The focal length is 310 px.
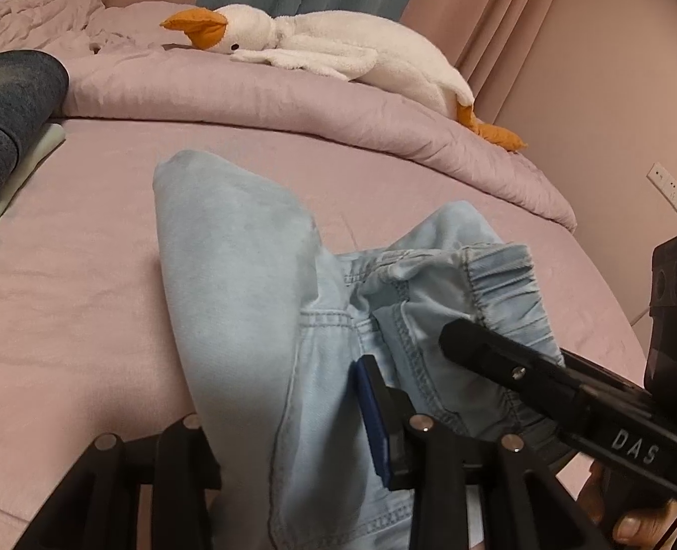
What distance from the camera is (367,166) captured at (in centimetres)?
37.7

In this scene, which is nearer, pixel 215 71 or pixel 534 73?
pixel 215 71

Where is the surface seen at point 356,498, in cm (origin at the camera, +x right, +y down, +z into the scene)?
(0.8, 7.6, 8.5)

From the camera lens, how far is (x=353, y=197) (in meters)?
0.314

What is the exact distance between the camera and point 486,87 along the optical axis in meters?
1.064

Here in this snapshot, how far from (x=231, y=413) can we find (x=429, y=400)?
0.265 ft

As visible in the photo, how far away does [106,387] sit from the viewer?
4.52 inches

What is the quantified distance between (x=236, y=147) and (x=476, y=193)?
1.286 ft

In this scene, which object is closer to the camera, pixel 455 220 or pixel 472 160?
pixel 455 220

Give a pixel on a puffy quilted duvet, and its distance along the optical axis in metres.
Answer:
(263,93), 0.326 metres

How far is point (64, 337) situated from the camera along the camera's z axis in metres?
0.117

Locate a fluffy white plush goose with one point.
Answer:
(339,48)

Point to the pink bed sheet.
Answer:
(37,310)

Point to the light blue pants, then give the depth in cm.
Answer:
[253, 280], 9.3 cm

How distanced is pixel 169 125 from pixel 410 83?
465 mm

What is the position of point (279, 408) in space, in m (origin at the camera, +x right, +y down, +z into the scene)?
(-0.016, 0.038, 0.080)

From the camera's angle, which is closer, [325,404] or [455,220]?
[325,404]

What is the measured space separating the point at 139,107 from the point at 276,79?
0.590 ft

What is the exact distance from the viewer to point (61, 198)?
17.2 cm

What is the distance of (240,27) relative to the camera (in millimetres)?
417

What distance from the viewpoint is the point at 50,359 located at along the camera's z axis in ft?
0.345
